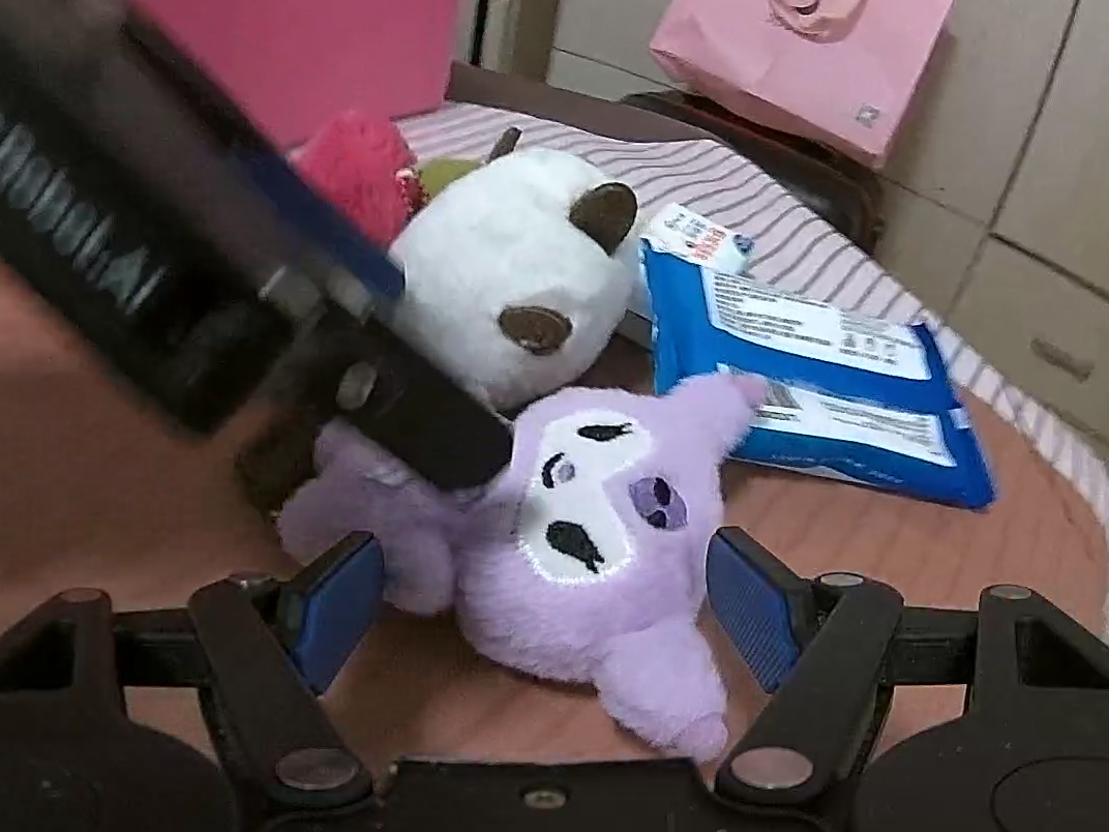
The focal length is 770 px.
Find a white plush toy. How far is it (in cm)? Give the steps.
Location: (517, 264)
Edges: (437, 195), (609, 338)
Apparent size = √((609 - 437)² + (338 - 195)²) = 224 px
True size ≈ 6.3 cm
Depth = focal length × true size / apparent size = 770 × 6.3 / 224 = 21.7 cm
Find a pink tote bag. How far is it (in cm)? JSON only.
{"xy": [799, 21], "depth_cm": 80.0}
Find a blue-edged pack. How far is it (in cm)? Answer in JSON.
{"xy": [862, 405], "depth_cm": 24.3}
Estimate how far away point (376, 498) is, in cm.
16.0
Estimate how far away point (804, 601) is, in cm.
10.2
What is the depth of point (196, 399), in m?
0.087
